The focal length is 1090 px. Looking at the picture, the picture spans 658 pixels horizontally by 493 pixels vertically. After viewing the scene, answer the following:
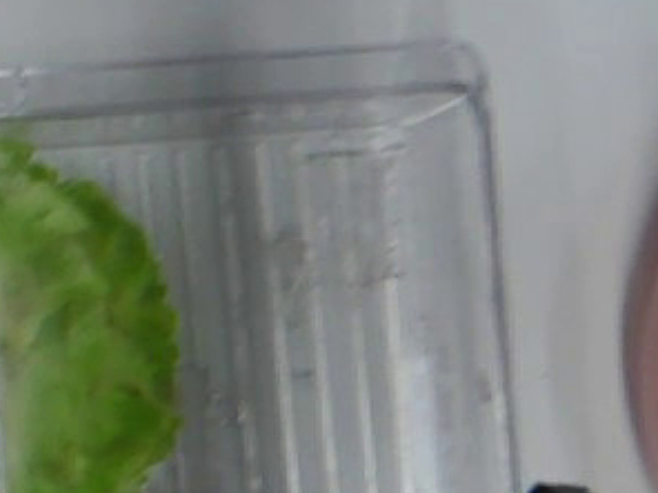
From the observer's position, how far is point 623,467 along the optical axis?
33.7cm

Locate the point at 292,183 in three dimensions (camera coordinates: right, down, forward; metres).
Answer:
(-0.011, -0.018, 0.315)

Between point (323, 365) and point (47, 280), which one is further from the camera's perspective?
point (323, 365)

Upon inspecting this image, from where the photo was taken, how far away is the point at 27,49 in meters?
0.300

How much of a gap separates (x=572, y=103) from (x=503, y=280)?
0.180 ft

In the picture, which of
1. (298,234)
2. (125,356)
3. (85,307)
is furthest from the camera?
(298,234)

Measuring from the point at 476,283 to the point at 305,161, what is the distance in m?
0.062

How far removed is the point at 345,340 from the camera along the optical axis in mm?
319

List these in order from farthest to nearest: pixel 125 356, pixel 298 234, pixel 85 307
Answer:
1. pixel 298 234
2. pixel 125 356
3. pixel 85 307

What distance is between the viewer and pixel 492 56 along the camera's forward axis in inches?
12.87

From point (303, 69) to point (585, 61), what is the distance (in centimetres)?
8.2

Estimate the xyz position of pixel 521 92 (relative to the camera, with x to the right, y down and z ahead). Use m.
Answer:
(0.054, -0.044, 0.329)

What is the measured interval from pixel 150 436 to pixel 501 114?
5.38 inches

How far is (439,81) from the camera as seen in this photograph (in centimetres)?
32.4

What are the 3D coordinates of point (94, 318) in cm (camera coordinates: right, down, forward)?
(-5.2, 1.6, 23.8)

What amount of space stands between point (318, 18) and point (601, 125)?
88mm

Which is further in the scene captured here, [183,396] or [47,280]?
[183,396]

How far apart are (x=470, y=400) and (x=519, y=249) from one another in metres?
0.046

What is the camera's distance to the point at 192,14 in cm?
30.9

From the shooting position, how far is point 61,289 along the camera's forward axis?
0.777ft

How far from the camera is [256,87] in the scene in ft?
1.026

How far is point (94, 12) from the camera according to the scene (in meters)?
0.303

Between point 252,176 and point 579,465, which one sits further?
point 579,465
